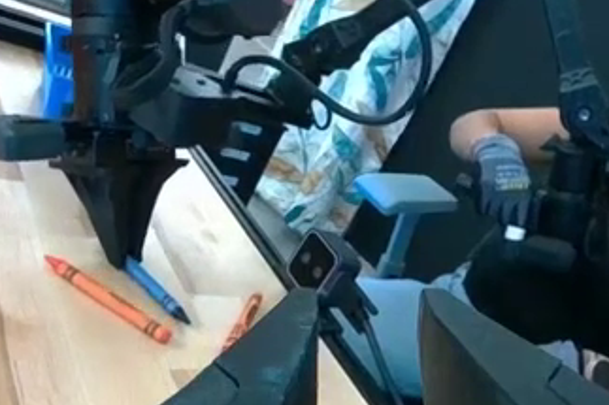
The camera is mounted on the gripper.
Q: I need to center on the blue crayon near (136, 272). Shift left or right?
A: left
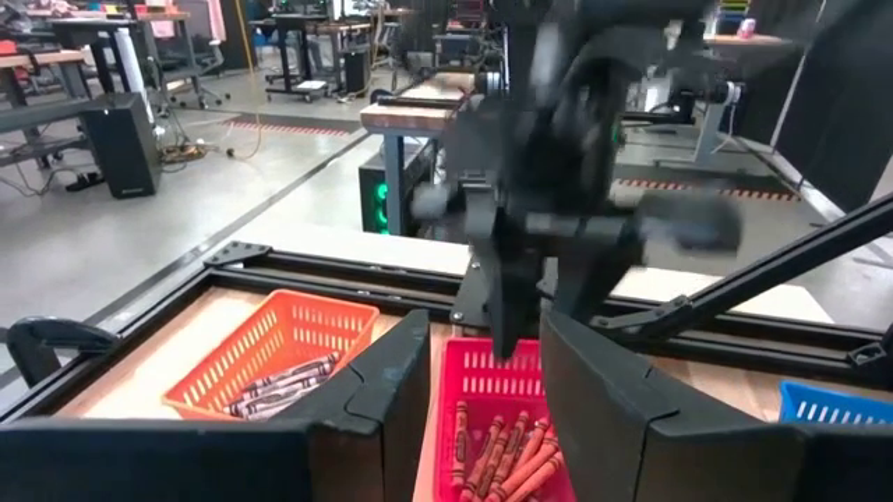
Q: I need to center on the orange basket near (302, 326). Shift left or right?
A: left
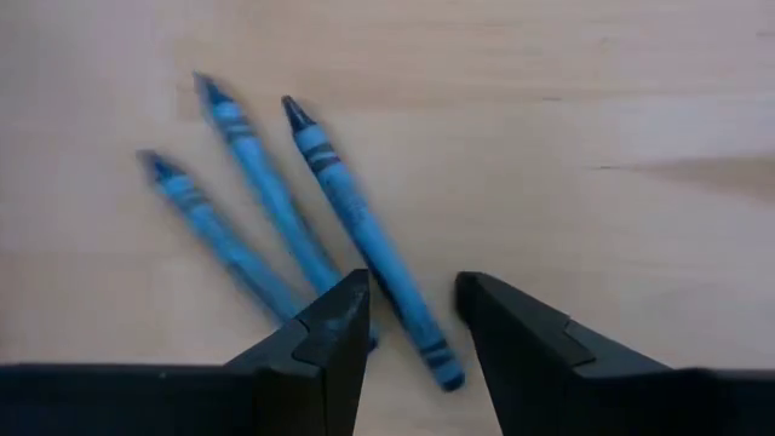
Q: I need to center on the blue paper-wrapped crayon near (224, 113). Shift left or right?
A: left
